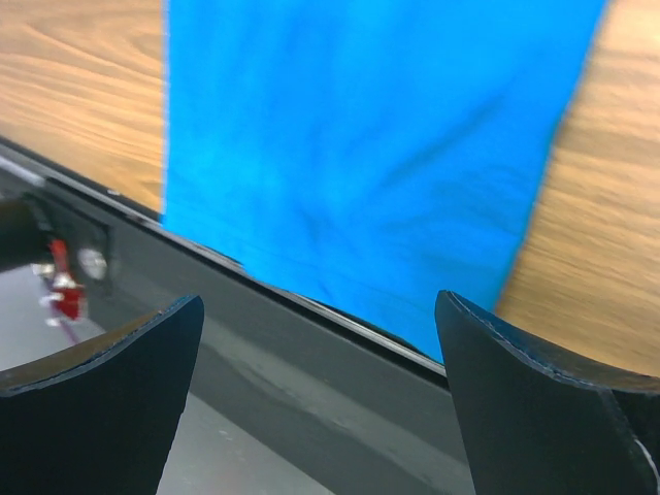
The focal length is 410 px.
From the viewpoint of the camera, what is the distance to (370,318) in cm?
21.1

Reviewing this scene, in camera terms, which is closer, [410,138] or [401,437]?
[410,138]

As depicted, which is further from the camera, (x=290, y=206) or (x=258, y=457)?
(x=258, y=457)

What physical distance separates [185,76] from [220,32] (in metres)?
0.037

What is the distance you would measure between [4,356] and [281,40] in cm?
57.3

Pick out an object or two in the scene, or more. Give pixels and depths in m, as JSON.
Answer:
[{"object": "dark rail", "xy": [309, 361], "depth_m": 0.251}]

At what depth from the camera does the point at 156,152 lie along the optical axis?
270mm

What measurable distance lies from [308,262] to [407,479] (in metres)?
0.140

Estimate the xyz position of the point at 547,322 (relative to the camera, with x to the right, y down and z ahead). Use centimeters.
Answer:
(9.2, 3.1, 17.3)

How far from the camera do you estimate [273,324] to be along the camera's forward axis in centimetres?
25.9

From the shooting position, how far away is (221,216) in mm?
246

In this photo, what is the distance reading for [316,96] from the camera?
0.193 metres

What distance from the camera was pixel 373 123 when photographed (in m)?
0.183

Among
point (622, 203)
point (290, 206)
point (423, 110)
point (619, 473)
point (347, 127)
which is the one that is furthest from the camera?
point (290, 206)

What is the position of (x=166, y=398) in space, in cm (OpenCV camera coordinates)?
(-4.7, 4.2, 11.6)

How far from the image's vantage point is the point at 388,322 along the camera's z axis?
0.207 m

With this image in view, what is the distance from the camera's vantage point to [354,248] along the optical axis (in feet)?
0.681
